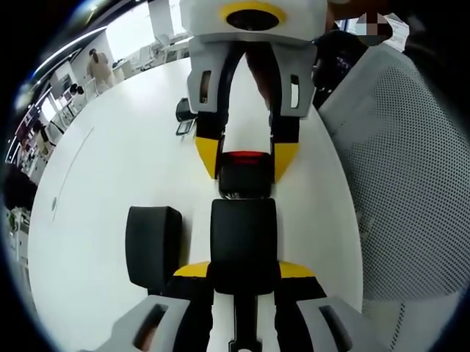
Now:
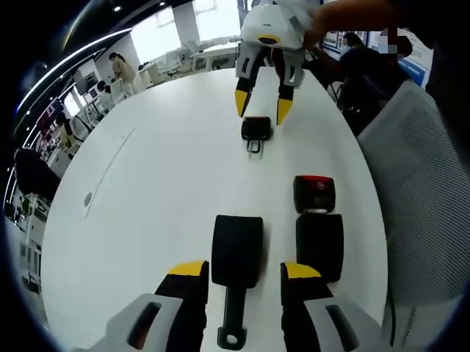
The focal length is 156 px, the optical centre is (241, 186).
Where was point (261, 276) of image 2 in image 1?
hidden
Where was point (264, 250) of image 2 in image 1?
[188, 241]
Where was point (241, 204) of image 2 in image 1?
[168, 189]
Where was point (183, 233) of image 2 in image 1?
[117, 224]
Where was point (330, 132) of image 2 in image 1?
hidden
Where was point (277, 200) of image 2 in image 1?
[206, 182]
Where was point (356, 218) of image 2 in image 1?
[314, 199]
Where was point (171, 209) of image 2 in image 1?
[109, 200]
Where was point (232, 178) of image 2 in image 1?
[163, 162]
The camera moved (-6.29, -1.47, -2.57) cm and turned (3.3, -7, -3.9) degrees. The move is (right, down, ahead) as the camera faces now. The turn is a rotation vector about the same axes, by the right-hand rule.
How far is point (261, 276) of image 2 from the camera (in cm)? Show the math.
In image 1: hidden, so can't triangulate
Depth by eye ~ 14.9 cm
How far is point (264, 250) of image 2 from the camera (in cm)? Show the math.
In image 1: (188, 241)
Lens distortion: too large to triangulate
Depth by eye ~ 16.5 cm
